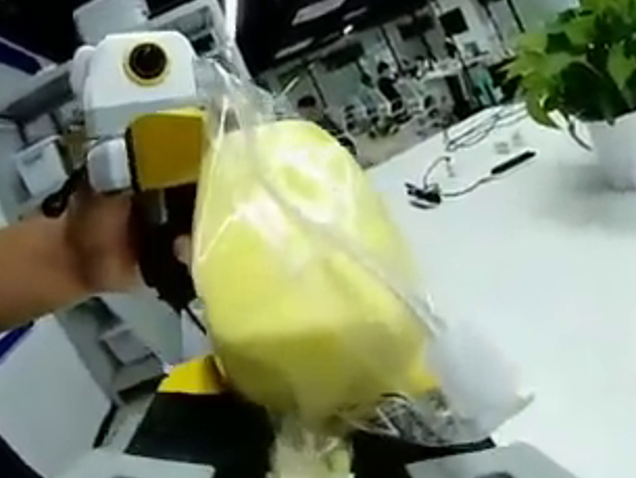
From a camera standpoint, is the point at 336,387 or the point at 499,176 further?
the point at 499,176

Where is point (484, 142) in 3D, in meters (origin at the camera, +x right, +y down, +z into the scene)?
(0.514, -0.280, 1.257)

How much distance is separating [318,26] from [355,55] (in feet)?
2.09

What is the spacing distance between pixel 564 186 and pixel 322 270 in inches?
30.93

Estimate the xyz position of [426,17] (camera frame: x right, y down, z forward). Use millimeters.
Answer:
(1456, -2851, 5114)

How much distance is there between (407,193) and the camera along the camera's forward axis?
1179mm

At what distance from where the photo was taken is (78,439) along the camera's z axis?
1917mm

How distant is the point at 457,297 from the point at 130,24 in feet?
7.40

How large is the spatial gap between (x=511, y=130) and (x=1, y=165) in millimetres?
2709

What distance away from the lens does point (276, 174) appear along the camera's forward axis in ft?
0.28

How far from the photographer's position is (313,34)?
17.401 feet

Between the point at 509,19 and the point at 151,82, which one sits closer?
the point at 151,82

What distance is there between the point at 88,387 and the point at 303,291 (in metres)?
2.66

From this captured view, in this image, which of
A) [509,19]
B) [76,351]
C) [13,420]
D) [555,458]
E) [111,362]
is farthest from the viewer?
[509,19]

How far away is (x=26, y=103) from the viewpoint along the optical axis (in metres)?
2.08

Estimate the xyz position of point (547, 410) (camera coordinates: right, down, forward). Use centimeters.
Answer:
(20.3, 16.4, 33.8)

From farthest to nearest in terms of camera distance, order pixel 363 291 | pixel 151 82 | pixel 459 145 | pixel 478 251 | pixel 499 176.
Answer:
pixel 459 145 > pixel 499 176 > pixel 478 251 > pixel 151 82 > pixel 363 291

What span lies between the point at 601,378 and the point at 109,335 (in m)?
2.70

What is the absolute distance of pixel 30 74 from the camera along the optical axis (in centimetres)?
283.5

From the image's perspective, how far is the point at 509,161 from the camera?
96.5 cm

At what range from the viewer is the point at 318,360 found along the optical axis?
0.08m

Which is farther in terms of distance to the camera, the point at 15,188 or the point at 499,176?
the point at 15,188

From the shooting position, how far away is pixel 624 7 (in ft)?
1.39
